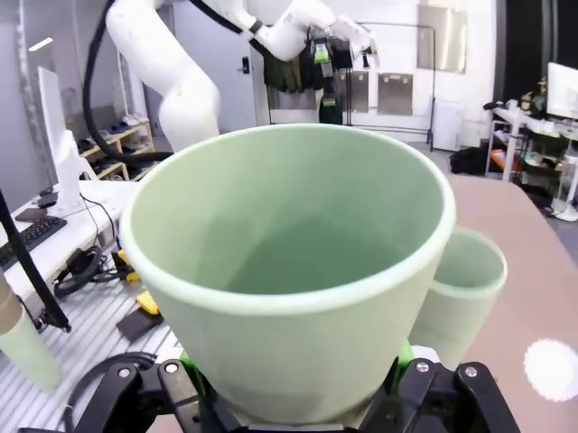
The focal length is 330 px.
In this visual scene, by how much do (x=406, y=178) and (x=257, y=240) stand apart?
62 millimetres

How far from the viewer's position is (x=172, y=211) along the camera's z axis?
9.4 centimetres

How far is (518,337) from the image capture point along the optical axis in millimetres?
330

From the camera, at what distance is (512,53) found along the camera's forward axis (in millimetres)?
2916

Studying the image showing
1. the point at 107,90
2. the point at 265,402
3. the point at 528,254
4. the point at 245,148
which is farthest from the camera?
the point at 107,90

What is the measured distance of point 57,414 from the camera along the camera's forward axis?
1.274ft

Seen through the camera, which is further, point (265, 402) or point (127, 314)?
point (127, 314)

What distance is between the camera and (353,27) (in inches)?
23.78

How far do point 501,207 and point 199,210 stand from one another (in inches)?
27.61

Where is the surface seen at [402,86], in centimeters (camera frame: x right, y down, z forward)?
(132.2, -168.8, 347.7)

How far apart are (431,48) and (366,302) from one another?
13.328ft

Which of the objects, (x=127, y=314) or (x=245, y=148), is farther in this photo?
(x=127, y=314)

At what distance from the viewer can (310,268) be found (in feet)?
0.443

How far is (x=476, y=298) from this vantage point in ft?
0.635

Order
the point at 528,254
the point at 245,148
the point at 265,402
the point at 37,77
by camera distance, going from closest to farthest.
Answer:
the point at 265,402 < the point at 245,148 < the point at 528,254 < the point at 37,77

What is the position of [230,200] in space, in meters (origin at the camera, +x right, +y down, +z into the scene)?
(-0.021, -0.010, 0.113)

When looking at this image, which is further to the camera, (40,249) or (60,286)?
(40,249)

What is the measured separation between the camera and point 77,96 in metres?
2.409

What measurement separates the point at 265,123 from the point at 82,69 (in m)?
2.370

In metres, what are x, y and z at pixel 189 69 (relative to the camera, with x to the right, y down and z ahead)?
(-0.206, -0.321, 0.587)

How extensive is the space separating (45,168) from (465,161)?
12.910 ft

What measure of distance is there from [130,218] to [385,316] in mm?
62

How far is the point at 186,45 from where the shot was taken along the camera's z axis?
350.3 cm
